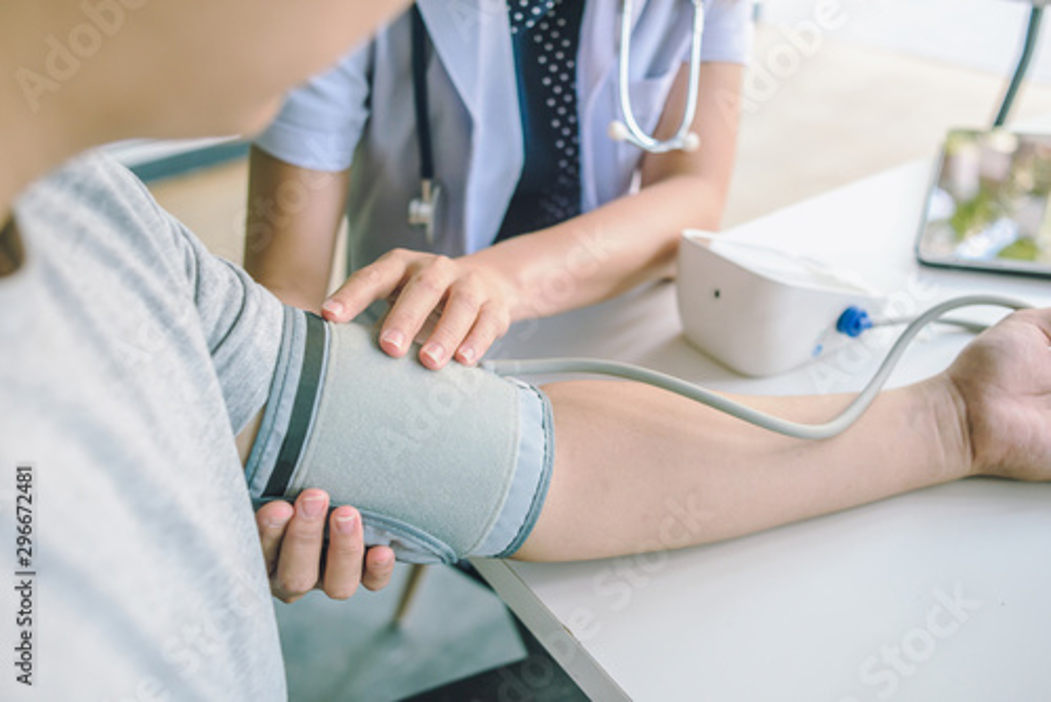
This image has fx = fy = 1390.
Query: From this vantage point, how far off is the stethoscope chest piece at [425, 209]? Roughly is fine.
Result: 95 centimeters.
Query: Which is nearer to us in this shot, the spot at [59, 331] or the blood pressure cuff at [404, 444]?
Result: The spot at [59, 331].
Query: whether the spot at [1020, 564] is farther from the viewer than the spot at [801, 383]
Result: No.
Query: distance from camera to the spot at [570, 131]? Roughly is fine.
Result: 100 centimeters.
